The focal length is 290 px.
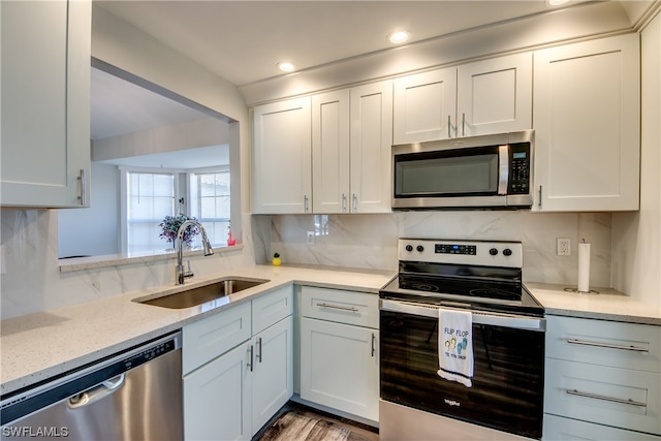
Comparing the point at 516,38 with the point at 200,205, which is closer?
the point at 516,38

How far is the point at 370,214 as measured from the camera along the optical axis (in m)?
2.29

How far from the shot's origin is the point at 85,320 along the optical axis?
1.21 metres

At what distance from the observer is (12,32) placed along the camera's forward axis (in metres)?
0.94

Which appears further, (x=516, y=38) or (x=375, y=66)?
(x=375, y=66)

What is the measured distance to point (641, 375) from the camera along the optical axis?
1.29 m

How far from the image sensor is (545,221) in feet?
6.24

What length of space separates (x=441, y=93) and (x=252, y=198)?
1.63 metres

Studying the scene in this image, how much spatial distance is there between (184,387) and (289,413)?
3.31 ft

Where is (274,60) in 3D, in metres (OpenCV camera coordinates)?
(-0.39, -1.10, 2.03)

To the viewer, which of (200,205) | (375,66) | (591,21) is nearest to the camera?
(591,21)

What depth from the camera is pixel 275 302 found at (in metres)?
1.82

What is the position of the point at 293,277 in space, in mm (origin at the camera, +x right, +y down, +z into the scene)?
(-256, 396, 2055)

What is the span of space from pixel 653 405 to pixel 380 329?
47.0 inches

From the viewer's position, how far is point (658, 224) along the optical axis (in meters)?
1.35

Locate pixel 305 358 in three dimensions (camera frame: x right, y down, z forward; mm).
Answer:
(-169, 923, 1967)

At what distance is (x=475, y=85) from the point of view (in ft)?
5.82

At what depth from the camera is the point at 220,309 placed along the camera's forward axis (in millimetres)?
1408

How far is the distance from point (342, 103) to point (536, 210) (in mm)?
1424

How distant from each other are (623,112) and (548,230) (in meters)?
0.74

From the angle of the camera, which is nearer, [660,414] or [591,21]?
[660,414]

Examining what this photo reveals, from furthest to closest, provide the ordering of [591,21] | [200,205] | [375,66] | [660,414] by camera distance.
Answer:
[200,205]
[375,66]
[591,21]
[660,414]

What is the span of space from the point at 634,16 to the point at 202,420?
280 centimetres
